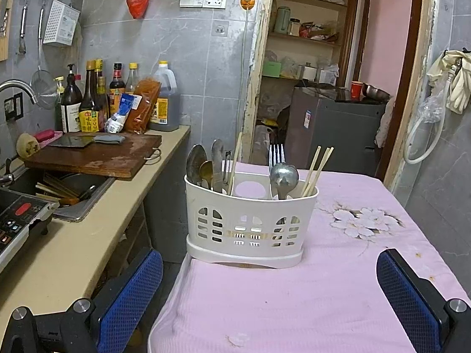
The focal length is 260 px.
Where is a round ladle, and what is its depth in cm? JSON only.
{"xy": [284, 176], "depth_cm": 39.0}
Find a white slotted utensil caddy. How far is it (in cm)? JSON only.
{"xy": [251, 224], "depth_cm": 34.6}
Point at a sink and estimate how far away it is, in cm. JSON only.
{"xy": [63, 187], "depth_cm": 47.2}
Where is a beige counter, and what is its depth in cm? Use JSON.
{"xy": [63, 254], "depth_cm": 29.8}
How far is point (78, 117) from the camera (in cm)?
69.6
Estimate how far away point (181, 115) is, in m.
0.941
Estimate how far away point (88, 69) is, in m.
0.647
